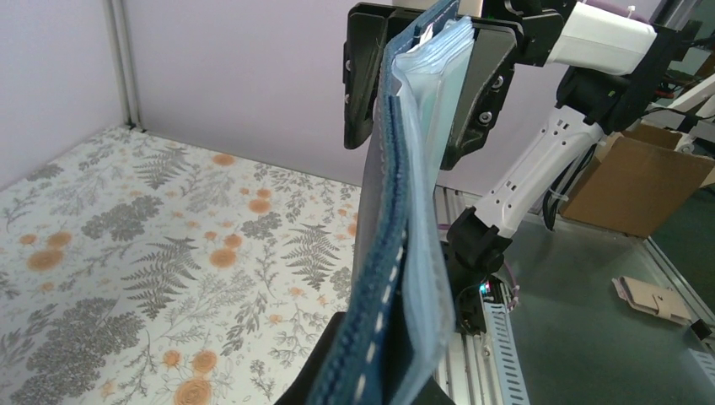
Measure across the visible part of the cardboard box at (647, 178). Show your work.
True size ≈ 24.9 cm
Edge pixels: (615, 230), (676, 133)
Size in the image = √((676 − 615)² + (230 − 133)²) = 115 px
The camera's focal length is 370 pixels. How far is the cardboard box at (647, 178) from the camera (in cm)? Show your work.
Depth = focal length × true size ÷ size in the image = 370 × 24.9 ÷ 115 = 80.1 cm
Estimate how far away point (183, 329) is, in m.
0.478
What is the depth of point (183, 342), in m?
0.465
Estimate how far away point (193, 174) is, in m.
0.738
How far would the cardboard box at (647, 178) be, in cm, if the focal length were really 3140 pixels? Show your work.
Depth = focal length × true size ÷ size in the image = 3140 × 24.9 ÷ 115 = 679.9 cm
